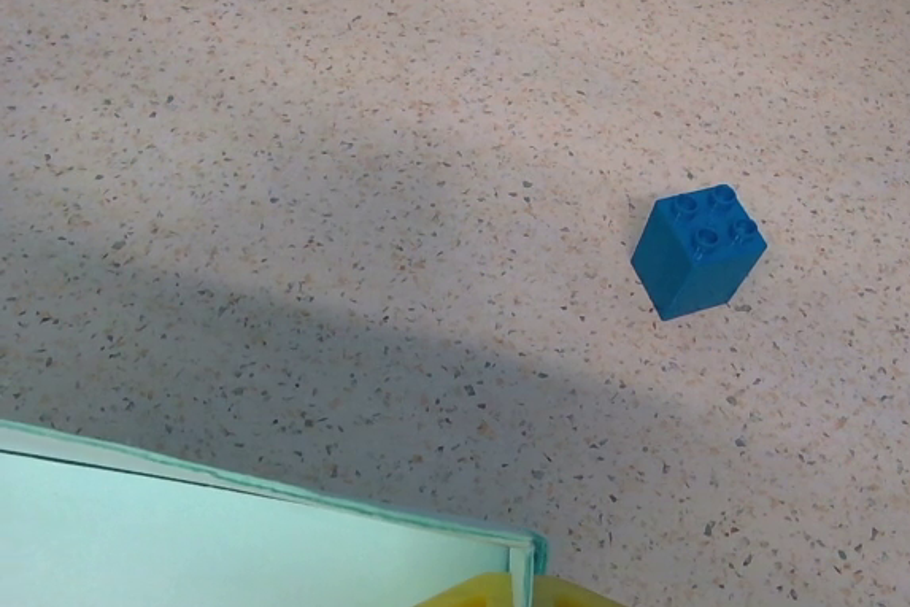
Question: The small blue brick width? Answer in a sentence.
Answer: From the image, the width of the small blue brick is estimated at 0.049 m.

